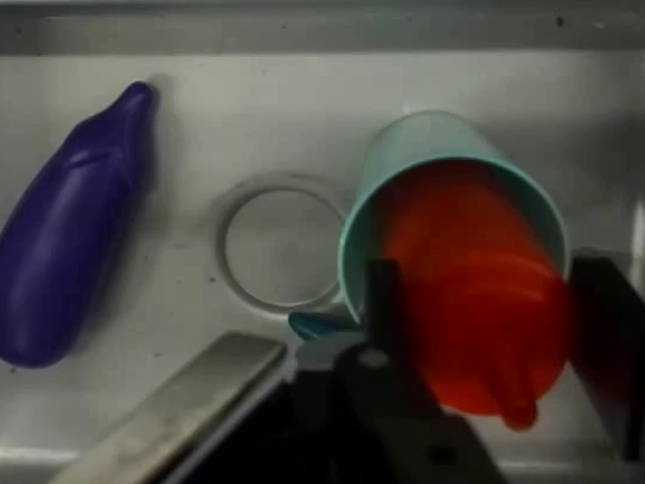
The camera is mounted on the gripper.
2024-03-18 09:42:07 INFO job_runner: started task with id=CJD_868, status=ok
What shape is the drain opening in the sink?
Round, like a circle
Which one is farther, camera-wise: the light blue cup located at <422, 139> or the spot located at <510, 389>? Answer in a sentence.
It's the light blue cup.
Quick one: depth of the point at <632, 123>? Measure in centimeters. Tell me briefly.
Roughly 23.6 cm.
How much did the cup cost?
Can't tell from the photo
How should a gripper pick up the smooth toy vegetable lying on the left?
Grasp it across its narrower width near the middle, with a gentle, even grip so it doesn't slip.
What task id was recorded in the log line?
The log line records the task id as CJD_868.
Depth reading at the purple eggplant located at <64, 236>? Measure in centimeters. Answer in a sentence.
It's 24.6 cm away.
